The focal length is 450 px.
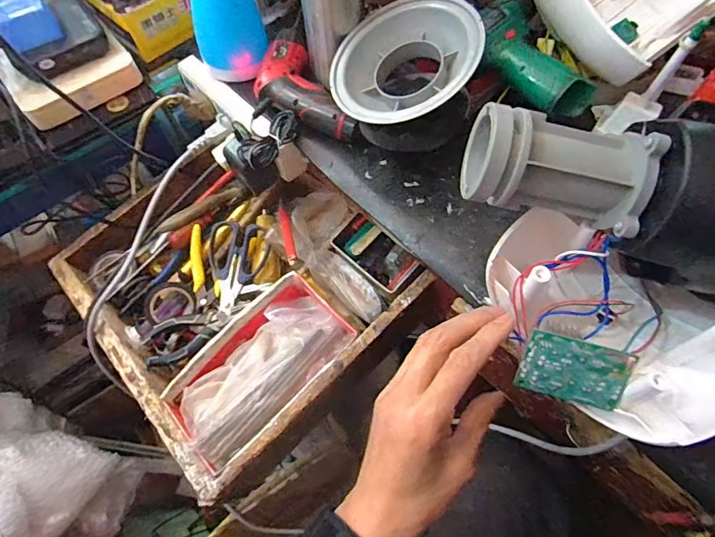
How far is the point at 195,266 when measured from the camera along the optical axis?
59.7 cm

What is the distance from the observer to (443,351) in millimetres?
305

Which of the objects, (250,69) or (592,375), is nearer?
(592,375)

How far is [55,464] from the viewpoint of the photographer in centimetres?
64.2

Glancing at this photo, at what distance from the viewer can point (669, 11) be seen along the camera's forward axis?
0.476 m

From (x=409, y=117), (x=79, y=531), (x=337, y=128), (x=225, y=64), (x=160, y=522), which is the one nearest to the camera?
(x=409, y=117)

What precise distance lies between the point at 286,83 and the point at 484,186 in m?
0.312

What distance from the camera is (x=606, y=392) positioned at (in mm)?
306

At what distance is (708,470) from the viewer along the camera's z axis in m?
0.343

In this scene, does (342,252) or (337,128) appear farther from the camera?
(342,252)

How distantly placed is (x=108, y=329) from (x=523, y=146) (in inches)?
20.31

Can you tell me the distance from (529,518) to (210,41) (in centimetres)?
64.4

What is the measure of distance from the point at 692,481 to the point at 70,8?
82.5 centimetres

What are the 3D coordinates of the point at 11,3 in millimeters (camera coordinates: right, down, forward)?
(-402, -310, 532)

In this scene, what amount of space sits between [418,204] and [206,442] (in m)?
0.338

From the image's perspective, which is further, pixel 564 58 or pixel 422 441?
pixel 564 58

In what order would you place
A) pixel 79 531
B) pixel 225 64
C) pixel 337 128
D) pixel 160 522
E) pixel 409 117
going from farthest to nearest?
pixel 160 522 → pixel 79 531 → pixel 225 64 → pixel 337 128 → pixel 409 117

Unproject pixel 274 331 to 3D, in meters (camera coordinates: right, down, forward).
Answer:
(-0.096, 0.073, 0.531)

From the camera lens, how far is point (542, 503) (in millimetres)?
488

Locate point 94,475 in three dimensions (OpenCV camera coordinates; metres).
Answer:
(-0.384, 0.303, 0.675)

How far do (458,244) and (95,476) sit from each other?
633mm

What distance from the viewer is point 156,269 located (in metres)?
0.648

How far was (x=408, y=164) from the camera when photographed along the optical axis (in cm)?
49.5
